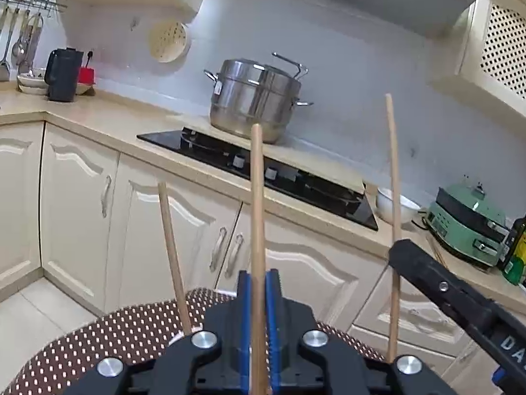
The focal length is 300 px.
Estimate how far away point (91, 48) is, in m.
1.363
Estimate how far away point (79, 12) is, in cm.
123.8
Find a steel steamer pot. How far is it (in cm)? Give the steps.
Position in the image: (254, 99)
Opposite edges: (209, 106), (299, 95)
Size in the image = sqrt((299 - 209)^2 + (106 - 95)^2) = 91 px
True size ≈ 29.4 cm
Distance from the camera = focal length * true size / size in the image = 300 * 29.4 / 91 = 96.9 cm
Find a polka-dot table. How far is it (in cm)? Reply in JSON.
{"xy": [80, 347], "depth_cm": 28.2}
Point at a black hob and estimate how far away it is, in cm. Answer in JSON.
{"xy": [224, 162], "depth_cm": 88.6}
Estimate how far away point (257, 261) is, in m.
0.132
